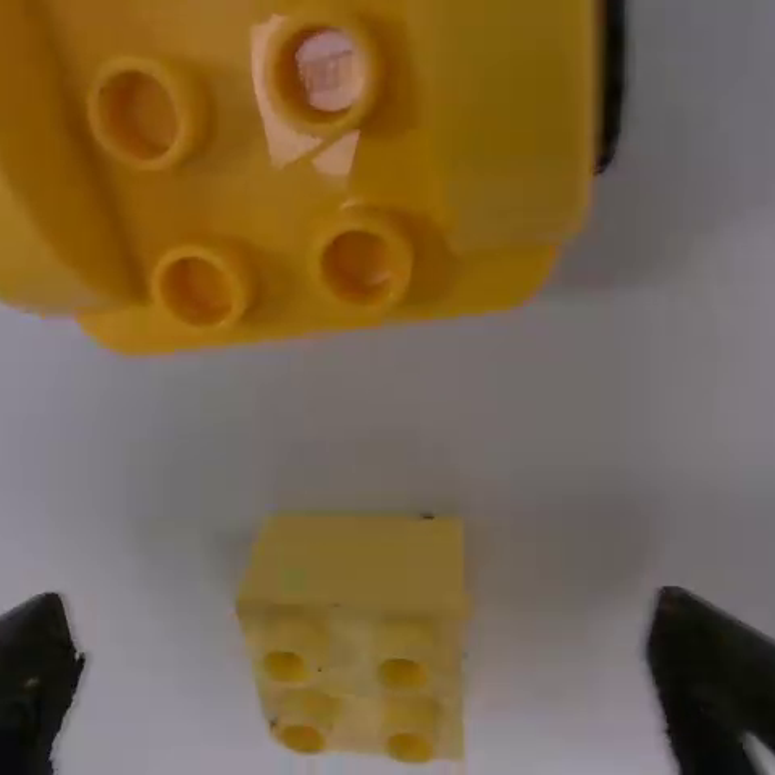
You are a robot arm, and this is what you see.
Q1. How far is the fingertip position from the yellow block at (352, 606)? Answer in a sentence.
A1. The distance separating the yellow block at (352, 606) from the fingertips is 13 mm.

